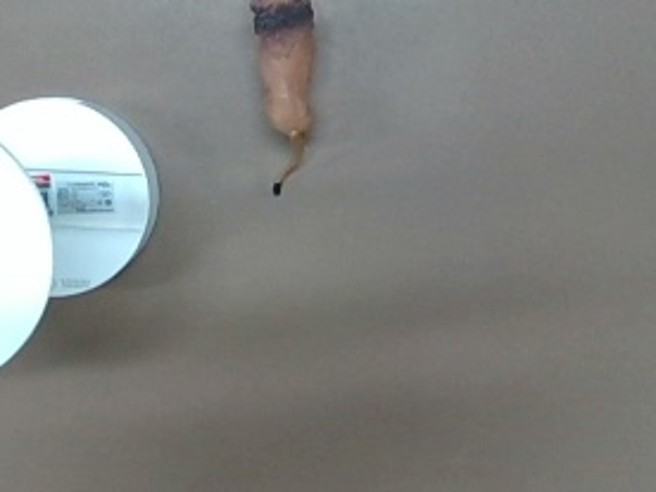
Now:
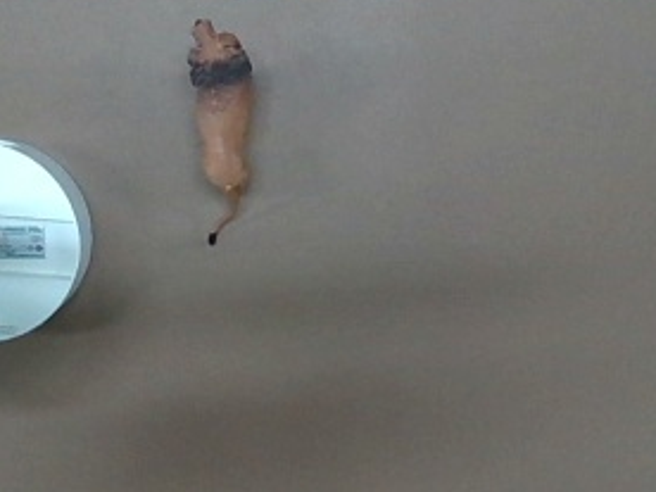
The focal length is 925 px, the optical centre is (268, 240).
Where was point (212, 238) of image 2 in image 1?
[277, 188]
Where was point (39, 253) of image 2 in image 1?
[108, 207]
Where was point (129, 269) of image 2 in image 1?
[196, 221]
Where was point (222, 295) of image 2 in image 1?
[288, 245]
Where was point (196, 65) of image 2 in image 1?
[259, 10]
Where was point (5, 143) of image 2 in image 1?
[72, 100]
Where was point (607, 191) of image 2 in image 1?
out of view
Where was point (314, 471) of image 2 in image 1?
[385, 417]
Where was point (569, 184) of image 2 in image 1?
[630, 121]
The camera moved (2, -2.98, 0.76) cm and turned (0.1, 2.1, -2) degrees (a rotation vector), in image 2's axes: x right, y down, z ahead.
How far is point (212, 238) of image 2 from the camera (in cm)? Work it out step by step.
Same point in image 1: (277, 188)
Lens distortion: small
With the camera's turn undone = (277, 188) rotated by (-0.1, -2.1, 2) degrees = (245, 189)
Parallax in y = 189 − 238 = -49 px
Pixels from centre = 189 − 240 = -51 px
Depth = (focal length × move down − pixels from centre × move ahead) / parallax = (925 × (-2.98) − (-51) × 0.76) / (-49) = (-2756.5 − (-38.76)) / (-49) = -2717.74 / (-49) = 55.5 cm
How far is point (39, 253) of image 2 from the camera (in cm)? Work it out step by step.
Same point in image 1: (108, 207)
Lens distortion: small
With the camera's turn undone = (108, 207) rotated by (-0.1, -2.1, 2) degrees = (74, 202)
Parallax in y = 202 − 253 = -51 px
Pixels from centre = 202 − 240 = -38 px
Depth = (focal length × move down − pixels from centre × move ahead) / parallax = (925 × (-2.98) − (-38) × 0.76) / (-51) = (-2756.5 − (-28.88)) / (-51) = -2727.62 / (-51) = 53.5 cm
